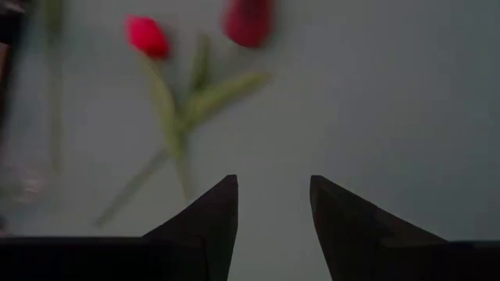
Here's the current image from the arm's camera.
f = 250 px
Can I get the width of the red tulip located at column 148, row 39? -> About 0.034 metres.
Can you tell how far the red tulip located at column 148, row 39 is from the camera? -> Approximately 0.234 metres.
